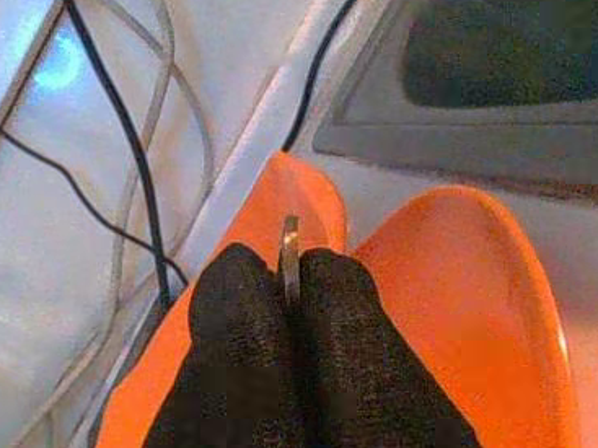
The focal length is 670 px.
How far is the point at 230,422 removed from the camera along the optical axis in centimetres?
6.2

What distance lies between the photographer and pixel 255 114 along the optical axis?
20.70 inches

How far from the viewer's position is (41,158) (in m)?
0.479

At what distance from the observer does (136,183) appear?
49.8cm

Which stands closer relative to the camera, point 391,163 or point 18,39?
point 391,163

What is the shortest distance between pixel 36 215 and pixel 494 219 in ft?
1.319

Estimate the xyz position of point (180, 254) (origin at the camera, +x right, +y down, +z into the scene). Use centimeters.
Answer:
(-9.6, 2.6, 52.2)

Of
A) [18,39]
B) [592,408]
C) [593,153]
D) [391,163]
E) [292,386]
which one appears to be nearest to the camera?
[292,386]

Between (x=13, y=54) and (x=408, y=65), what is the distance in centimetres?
27.5

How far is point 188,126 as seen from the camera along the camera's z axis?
513mm

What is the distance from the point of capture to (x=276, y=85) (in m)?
0.524

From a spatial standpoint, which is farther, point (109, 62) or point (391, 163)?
point (109, 62)

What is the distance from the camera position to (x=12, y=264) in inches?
19.55

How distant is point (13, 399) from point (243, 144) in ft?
0.923

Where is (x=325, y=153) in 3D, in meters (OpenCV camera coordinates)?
(0.016, -0.045, 0.436)

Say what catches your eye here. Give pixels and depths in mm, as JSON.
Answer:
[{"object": "thin metal utensil", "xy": [289, 246], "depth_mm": 97}]

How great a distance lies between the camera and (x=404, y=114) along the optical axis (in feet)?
1.154

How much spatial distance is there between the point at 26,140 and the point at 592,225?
418 millimetres
